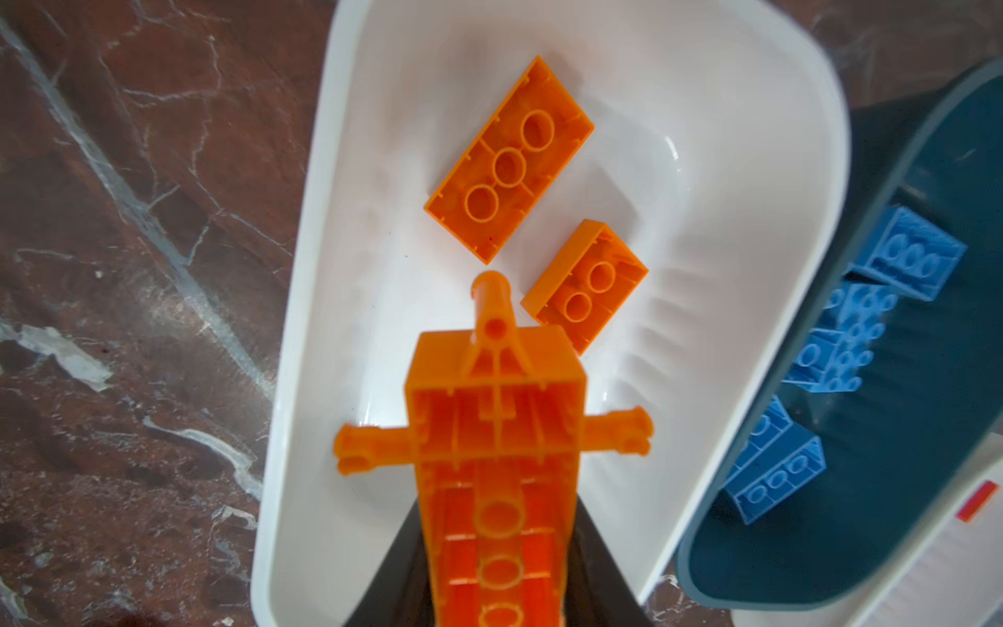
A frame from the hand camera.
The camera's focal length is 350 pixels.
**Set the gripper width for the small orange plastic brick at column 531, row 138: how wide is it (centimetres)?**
around 3.1 cm

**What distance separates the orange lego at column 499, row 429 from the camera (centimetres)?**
around 6.2 cm

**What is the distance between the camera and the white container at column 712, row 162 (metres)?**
around 0.151 m

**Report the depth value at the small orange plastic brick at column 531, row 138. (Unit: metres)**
around 0.131 m

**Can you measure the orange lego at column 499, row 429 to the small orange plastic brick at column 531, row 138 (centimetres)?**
around 10.6 cm

